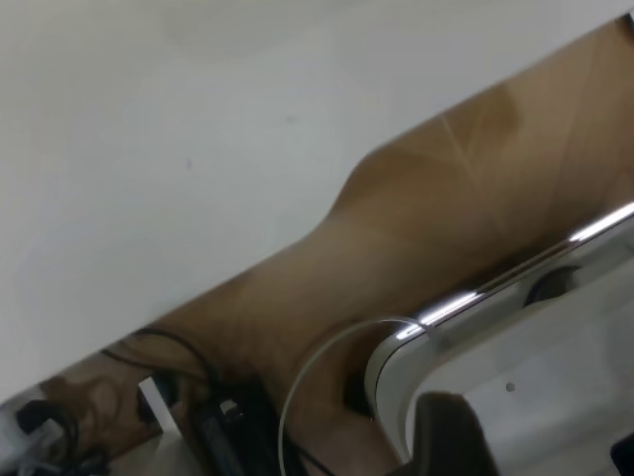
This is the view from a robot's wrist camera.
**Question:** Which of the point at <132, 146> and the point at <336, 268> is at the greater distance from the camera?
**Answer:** point at <336, 268>

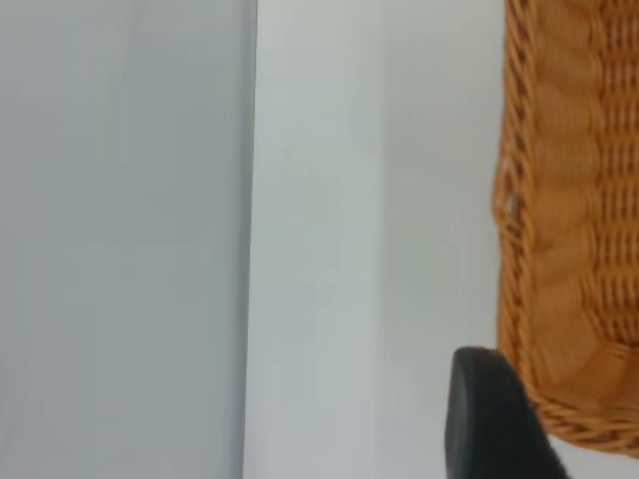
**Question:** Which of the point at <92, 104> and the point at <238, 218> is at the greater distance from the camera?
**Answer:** point at <238, 218>

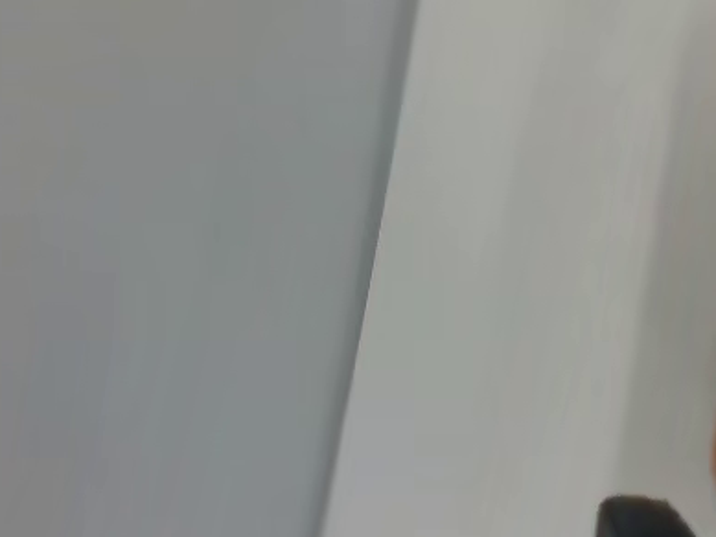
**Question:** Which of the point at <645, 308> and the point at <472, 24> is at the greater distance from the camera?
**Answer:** point at <472, 24>

